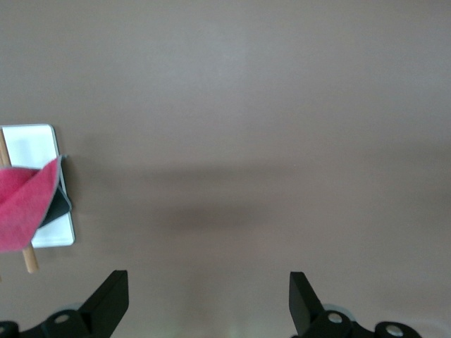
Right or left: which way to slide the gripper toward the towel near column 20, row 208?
Left.
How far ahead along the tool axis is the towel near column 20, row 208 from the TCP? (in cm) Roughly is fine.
~26 cm.
